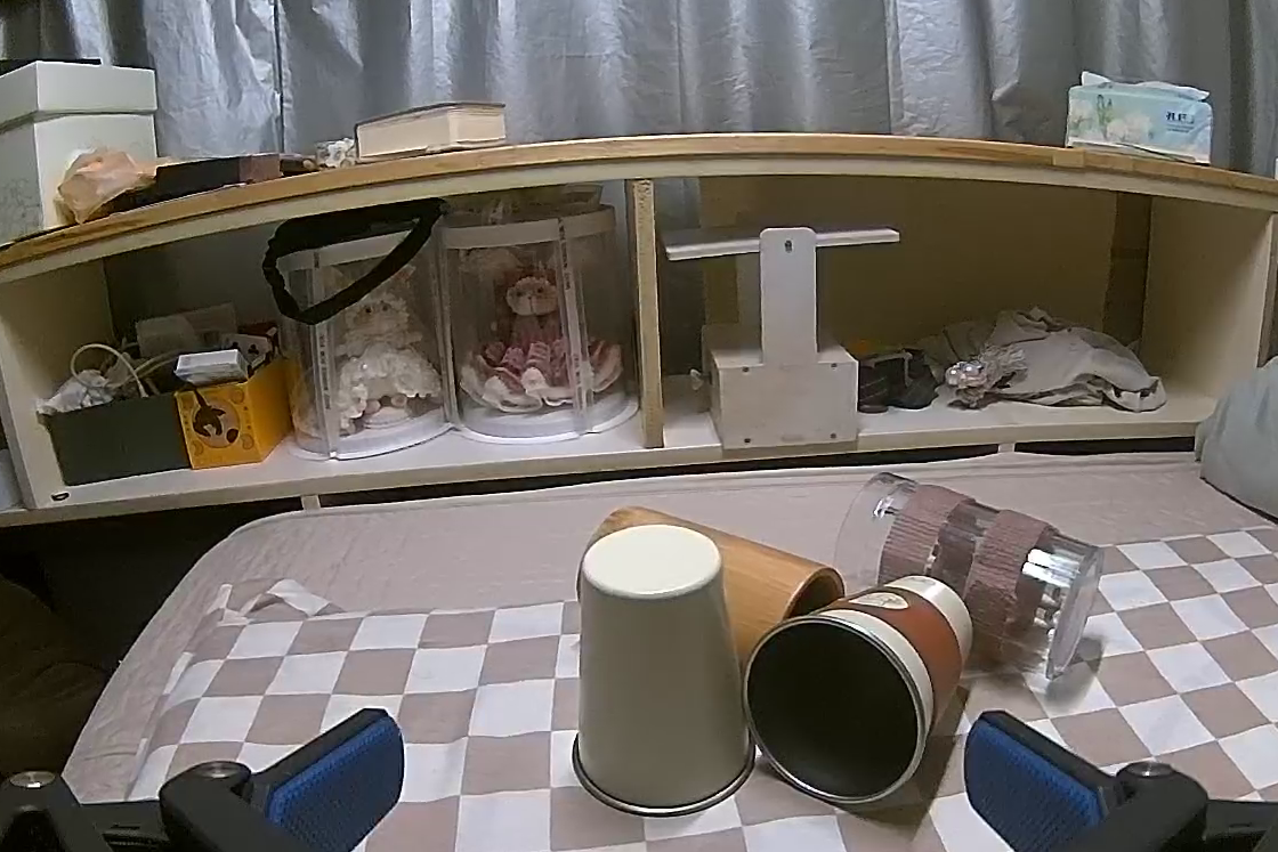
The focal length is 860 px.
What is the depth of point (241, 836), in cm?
7.6
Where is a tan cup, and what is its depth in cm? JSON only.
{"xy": [771, 584], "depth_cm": 38.6}
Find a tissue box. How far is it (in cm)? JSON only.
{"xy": [1164, 121], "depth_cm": 78.7}
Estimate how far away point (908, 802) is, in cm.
34.7
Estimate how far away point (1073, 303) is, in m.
1.028
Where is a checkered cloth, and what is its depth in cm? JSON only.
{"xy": [1228, 656], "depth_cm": 41.0}
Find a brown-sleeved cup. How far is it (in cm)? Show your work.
Position in the image: (847, 687)
Edges: (755, 738), (965, 660)
Size in the image = sqrt((965 - 755)^2 + (738 - 660)^2) = 224 px
Physical size ≈ 9.9 cm
Depth = focal length * physical size / size in the image = 860 * 9.9 / 224 = 38.0 cm
